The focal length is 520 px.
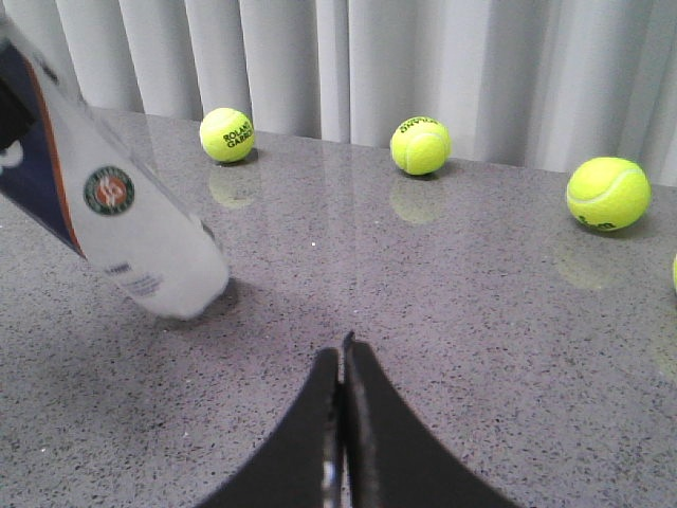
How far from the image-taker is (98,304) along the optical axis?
0.419 meters

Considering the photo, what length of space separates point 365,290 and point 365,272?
0.027 m

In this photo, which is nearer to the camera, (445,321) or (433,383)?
(433,383)

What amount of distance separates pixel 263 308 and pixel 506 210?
0.279 metres

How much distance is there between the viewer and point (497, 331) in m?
0.372

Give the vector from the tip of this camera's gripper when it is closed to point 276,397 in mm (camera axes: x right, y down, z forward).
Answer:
(-40, 65, 210)

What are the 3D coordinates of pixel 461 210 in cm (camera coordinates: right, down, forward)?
(13.1, -3.3, 54.1)

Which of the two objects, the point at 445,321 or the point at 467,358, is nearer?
the point at 467,358

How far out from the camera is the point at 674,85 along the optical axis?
21.38 inches

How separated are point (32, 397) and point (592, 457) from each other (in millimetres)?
336

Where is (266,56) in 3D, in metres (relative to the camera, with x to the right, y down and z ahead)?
(-0.096, -0.256, 0.725)

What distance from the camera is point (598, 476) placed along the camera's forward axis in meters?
0.272

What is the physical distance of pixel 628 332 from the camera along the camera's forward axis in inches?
14.48

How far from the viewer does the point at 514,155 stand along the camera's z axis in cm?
65.7

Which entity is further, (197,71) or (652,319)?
(197,71)

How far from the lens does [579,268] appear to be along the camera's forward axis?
0.440 metres

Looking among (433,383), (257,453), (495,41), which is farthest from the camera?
(495,41)

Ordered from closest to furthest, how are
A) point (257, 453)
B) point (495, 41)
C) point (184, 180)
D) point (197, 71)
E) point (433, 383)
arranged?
point (257, 453) → point (433, 383) → point (495, 41) → point (184, 180) → point (197, 71)

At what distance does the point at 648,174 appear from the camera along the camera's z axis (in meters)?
0.594

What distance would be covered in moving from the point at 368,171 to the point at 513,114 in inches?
7.34

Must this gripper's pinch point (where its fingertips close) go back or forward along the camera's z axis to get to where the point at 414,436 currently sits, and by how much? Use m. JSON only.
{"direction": "back", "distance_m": 0.040}

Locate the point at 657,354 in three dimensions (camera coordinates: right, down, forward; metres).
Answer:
(0.214, 0.074, 0.349)

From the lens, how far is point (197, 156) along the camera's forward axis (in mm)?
704

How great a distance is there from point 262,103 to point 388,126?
199 millimetres

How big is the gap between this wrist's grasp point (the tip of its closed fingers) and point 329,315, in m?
0.280

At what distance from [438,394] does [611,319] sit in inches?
6.01

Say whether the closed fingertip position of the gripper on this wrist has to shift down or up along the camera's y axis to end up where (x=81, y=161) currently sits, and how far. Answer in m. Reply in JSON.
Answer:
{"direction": "up", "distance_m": 0.076}
